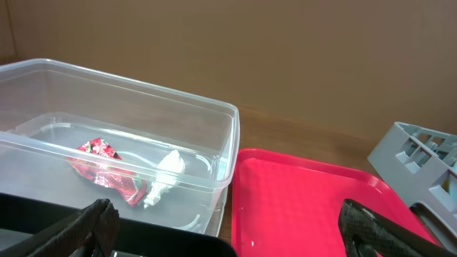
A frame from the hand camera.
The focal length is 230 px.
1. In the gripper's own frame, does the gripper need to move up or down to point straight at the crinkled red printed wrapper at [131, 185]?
down
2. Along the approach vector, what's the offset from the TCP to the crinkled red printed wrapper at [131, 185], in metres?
0.156 m
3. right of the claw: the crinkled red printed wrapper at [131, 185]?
no
